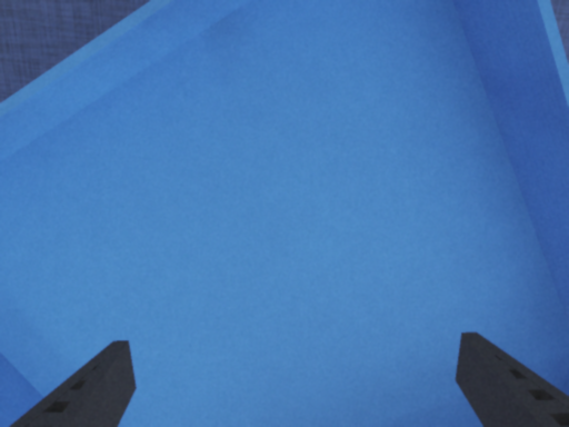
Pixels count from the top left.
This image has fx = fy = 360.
how much the gripper must go left-right, up-down and front-back for touching point (296,99)? In cm, please. Round it. Spell it out.
Zero centimetres to the right, seven centimetres up and seven centimetres forward.
How far are the pincers' tips from the tray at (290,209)? In cm, please. Round it. Spell it out.
Seven centimetres.
How far sideways must you move the gripper to be aligned with point (393,297)? In cm, please. Round it. Spell it out.
Five centimetres to the right.
Report point (228,188)'s offset above or below the gripper's aim line in the gripper's own frame. In cm, please. Round it. Spell it out.
Four centimetres up.
